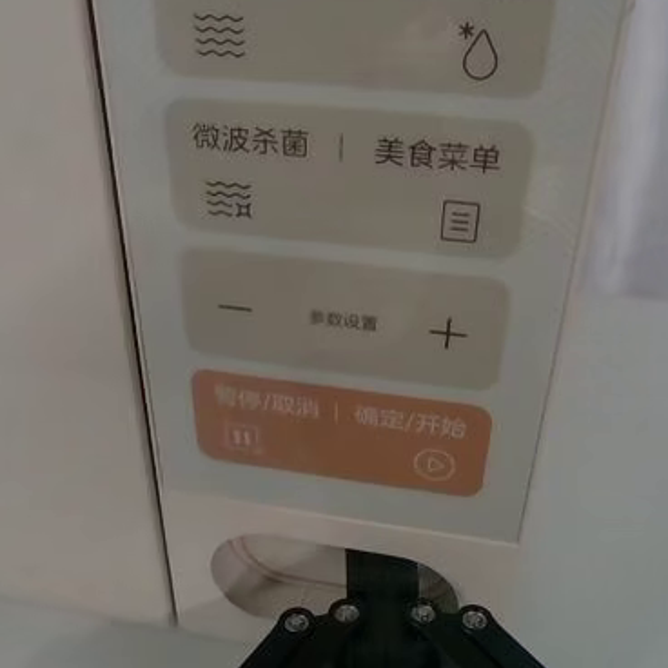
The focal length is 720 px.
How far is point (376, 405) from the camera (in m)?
0.136
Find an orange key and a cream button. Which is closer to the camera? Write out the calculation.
Orange key: at (336, 429), depth: about 14.1 cm
Cream button: at (275, 570), depth: about 16.7 cm
Compare the depths: 14.1 < 16.7
Closer: orange key
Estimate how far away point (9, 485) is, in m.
0.171
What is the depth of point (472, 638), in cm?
13.4
